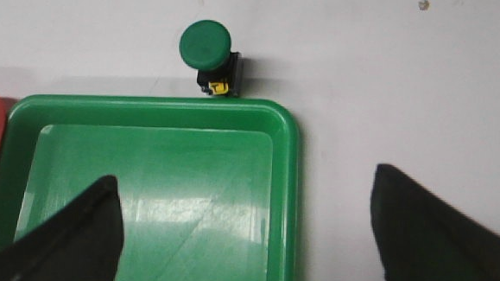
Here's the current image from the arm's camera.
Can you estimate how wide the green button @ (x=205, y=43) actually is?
~1.5in.
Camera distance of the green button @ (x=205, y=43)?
~12.0in.
